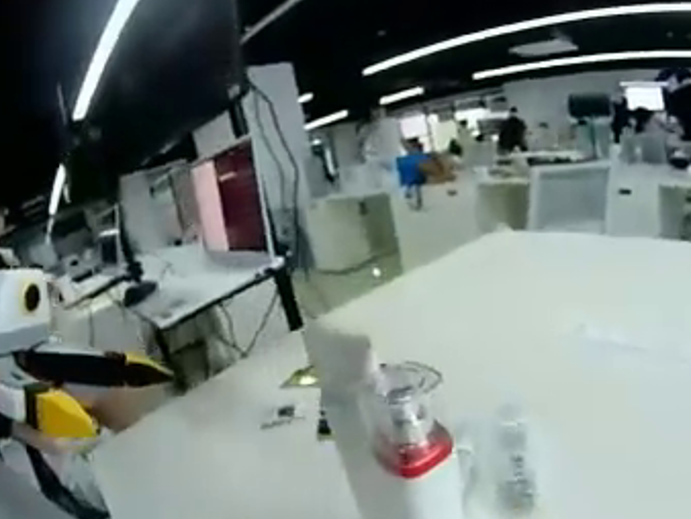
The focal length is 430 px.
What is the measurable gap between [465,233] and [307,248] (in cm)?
197.8

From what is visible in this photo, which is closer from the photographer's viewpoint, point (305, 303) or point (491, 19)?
point (305, 303)

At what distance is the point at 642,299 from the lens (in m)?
0.59

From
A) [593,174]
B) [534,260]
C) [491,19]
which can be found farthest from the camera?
[491,19]

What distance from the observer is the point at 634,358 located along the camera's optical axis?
1.432 feet

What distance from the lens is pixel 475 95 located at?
5.72 m

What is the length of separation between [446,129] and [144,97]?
17.245 feet

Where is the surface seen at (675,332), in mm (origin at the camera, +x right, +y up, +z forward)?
(456, -76, 465)

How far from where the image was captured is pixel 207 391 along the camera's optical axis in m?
0.64

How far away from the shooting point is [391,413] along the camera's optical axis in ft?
0.69

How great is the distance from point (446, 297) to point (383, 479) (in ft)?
1.97

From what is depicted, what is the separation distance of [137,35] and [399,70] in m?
5.39

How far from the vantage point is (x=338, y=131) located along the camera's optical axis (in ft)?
19.46

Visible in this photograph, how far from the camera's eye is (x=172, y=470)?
0.45 m

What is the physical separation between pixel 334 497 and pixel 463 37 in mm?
5725

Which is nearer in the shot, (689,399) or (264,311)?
(689,399)

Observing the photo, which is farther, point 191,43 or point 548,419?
point 191,43

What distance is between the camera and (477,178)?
111.10 inches

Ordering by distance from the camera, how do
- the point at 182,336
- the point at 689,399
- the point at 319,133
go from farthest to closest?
the point at 319,133 > the point at 182,336 > the point at 689,399

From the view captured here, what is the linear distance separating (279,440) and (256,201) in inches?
18.11

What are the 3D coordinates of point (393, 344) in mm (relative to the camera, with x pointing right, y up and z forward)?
(73, -129, 644)

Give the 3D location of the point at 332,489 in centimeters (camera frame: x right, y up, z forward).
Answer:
(-1.5, -21.3, 36.2)

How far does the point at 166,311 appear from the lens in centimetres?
71.8
